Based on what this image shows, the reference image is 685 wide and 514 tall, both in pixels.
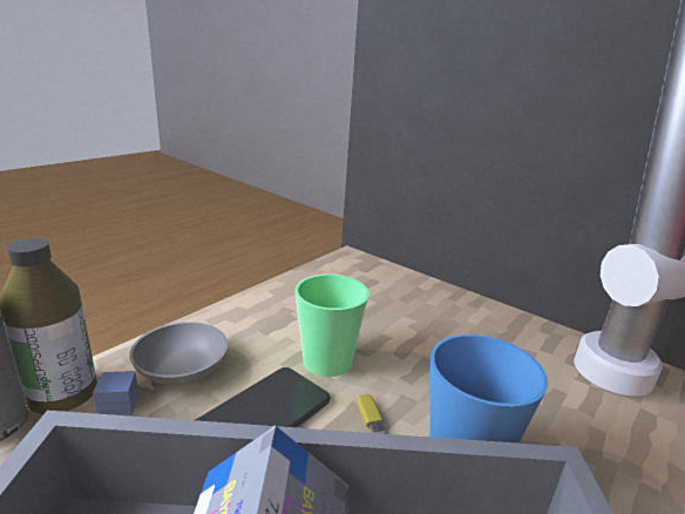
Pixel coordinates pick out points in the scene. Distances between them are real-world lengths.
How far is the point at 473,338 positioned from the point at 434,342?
0.560 feet

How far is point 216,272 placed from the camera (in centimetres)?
253.4

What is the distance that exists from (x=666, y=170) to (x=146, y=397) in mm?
542

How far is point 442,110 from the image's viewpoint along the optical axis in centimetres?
65.1

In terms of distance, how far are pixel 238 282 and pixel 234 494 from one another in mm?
2235

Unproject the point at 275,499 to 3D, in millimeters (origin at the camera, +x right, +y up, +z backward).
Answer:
(-37, -133, -256)

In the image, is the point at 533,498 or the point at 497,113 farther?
the point at 497,113

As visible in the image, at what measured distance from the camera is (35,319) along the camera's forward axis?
0.388 metres

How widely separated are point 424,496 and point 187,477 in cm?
17.3

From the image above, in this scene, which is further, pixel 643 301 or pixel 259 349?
pixel 259 349

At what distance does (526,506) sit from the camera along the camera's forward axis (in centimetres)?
34.0

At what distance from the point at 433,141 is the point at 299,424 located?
436 mm

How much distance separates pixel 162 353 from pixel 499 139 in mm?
490

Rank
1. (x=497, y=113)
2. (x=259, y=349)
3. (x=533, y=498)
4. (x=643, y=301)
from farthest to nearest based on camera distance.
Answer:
(x=497, y=113), (x=259, y=349), (x=643, y=301), (x=533, y=498)

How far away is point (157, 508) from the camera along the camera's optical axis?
1.137ft

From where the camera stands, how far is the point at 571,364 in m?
0.552

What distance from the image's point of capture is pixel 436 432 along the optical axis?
379mm

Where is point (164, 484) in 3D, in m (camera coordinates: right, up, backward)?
(-0.130, -0.167, -0.341)

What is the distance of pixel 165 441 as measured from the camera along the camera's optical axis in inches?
12.75

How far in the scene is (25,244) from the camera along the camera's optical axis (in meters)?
0.391

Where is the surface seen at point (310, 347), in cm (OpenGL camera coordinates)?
(-3.4, -9.5, -48.9)

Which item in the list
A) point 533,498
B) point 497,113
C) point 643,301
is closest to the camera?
point 533,498
